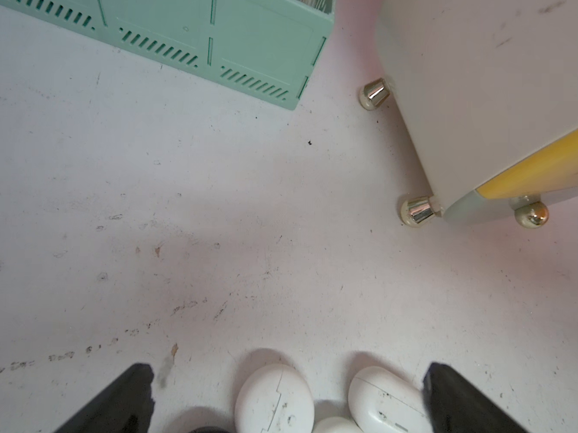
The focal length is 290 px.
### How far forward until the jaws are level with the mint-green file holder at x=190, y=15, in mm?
185 millimeters.

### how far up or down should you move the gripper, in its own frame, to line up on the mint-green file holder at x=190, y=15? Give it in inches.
Up: 4.5 inches.

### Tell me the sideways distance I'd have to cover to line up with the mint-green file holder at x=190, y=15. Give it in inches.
Left: 2.8 inches.

